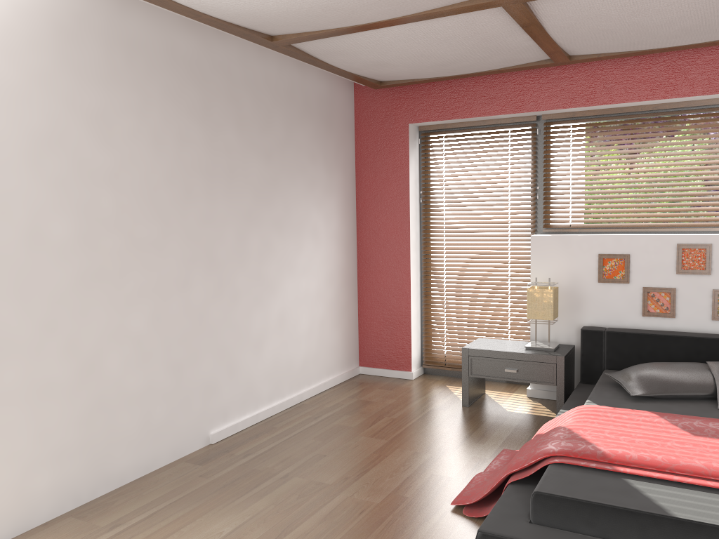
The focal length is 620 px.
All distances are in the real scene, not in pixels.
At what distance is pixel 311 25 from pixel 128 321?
181 centimetres

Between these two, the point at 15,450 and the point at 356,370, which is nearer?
the point at 15,450

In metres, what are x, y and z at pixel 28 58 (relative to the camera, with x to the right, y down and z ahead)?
(-1.43, -0.91, 2.69)

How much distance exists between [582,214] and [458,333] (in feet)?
4.47

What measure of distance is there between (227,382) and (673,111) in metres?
3.51

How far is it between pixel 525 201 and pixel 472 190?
431 mm

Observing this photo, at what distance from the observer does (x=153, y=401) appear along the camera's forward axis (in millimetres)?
3363

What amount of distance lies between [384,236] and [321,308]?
850mm

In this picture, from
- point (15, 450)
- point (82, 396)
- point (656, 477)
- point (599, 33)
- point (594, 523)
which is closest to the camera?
point (594, 523)

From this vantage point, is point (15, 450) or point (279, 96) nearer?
point (15, 450)

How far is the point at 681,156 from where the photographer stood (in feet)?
14.2

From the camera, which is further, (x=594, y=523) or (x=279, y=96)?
(x=279, y=96)

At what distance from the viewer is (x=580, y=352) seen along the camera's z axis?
444 cm

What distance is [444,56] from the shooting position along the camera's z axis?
12.5 ft

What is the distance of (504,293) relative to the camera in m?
4.95

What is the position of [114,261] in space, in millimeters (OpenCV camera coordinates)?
(-1227, -40, 3115)

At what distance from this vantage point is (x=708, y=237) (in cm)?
400

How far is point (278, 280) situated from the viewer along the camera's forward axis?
4.35 m

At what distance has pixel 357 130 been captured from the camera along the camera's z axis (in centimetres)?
525

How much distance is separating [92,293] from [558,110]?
3373 millimetres

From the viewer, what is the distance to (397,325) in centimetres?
522

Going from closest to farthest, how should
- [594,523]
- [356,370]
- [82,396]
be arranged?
[594,523], [82,396], [356,370]

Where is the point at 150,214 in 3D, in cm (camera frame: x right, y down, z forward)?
(-111, -29, 332)
